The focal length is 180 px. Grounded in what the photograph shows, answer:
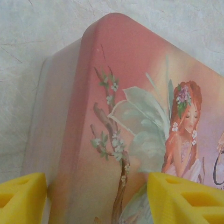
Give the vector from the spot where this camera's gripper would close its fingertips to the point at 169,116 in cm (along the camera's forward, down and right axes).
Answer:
(1.2, -3.3, 3.9)

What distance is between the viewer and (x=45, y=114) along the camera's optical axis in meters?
0.113

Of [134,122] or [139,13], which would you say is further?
[139,13]

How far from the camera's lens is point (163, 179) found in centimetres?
8.1

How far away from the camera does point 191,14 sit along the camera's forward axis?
0.268 meters

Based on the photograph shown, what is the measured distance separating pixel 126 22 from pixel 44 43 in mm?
85

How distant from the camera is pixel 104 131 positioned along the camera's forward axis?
0.080 m

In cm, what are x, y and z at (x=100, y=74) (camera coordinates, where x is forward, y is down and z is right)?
(7.8, -1.6, -0.5)

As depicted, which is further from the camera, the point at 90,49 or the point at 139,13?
the point at 139,13

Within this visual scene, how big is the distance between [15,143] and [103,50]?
102 millimetres

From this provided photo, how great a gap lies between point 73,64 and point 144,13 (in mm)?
156

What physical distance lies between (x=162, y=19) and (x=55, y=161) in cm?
21.7

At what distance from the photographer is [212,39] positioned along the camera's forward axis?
306 mm

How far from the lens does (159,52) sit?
0.325ft

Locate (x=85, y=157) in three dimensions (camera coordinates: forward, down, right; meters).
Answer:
(0.075, 0.019, -0.011)

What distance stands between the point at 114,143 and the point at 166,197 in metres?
0.029

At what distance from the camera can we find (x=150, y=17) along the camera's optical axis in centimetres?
21.6

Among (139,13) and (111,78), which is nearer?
(111,78)

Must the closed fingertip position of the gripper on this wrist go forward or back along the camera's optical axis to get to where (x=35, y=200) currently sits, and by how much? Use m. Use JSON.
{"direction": "back", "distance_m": 0.017}

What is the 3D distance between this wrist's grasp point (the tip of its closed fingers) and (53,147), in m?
0.028

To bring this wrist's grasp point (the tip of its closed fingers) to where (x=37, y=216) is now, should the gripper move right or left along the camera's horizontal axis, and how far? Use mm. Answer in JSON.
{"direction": "left", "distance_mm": 25}

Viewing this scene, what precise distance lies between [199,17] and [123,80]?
261 mm

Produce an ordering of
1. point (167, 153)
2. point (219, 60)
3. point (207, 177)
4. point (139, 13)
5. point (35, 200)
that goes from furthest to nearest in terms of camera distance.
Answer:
1. point (219, 60)
2. point (139, 13)
3. point (207, 177)
4. point (167, 153)
5. point (35, 200)

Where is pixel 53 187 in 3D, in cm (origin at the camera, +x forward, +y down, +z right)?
(8.2, 3.5, -2.7)

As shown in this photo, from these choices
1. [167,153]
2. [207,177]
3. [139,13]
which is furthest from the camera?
[139,13]

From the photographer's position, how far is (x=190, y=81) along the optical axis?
118 mm

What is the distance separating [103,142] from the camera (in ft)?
0.260
